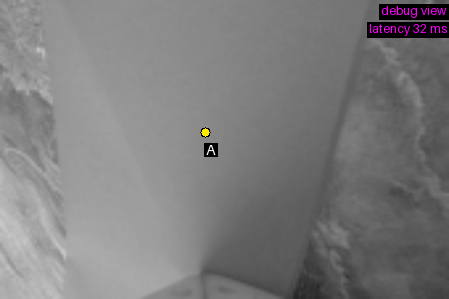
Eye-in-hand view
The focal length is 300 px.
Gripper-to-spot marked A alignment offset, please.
0.1 centimeters to the left, 5.0 centimeters up.
